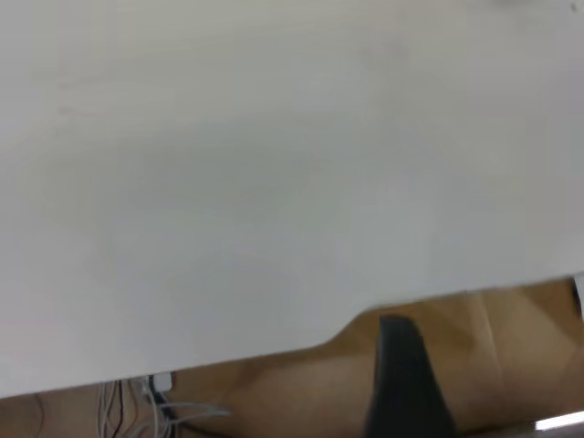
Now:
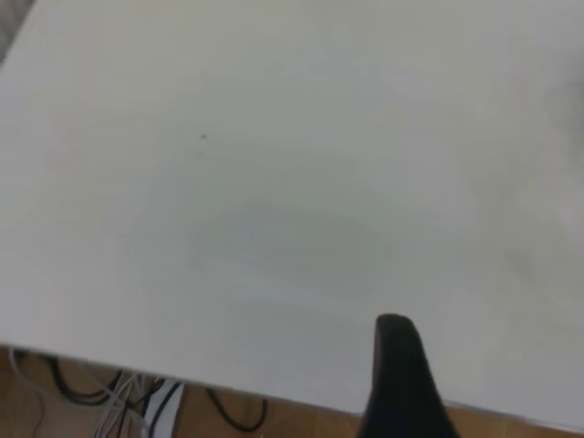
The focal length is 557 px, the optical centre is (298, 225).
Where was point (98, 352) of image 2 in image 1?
[40, 383]
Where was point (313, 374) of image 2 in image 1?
[264, 325]
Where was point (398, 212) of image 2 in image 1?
[297, 129]
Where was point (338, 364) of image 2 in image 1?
[285, 306]
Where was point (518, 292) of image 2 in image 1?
[438, 170]
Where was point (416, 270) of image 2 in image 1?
[333, 184]
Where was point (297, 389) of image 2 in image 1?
[253, 344]
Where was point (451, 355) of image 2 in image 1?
[390, 257]
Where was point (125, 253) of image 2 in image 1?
[27, 273]
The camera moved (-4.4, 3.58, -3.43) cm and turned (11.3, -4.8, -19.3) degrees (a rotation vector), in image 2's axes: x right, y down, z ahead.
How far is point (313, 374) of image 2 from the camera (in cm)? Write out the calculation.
In image 1: (264, 325)
Lens distortion: small
Corrected for the turn = (264, 325) rotated by (-11.3, 4.8, 19.3) degrees = (258, 431)
Shift in y = 431 − 374 = 57 px
Pixels from centre = 431 − 225 = 206 px
Depth = (focal length × move down − pixels from centre × move ahead) / shift = (557 × 3.58 − 206 × (-3.43)) / 57 = (1994.06 − (-706.58)) / 57 = 2700.64 / 57 = 47.4 cm
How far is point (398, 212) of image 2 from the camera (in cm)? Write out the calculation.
In image 1: (297, 129)
Lens distortion: small
Corrected for the turn = (297, 129) rotated by (-11.3, 4.8, 19.3) degrees = (356, 250)
Shift in x = 356 − 398 = -42 px
Pixels from centre = 356 − 298 = 58 px
Depth = (focal length × move right − pixels from centre × move ahead) / shift = (557 × (-4.4) − 58 × (-3.43)) / (-42) = (-2450.8 − (-198.94)) / (-42) = -2251.86 / (-42) = 53.6 cm
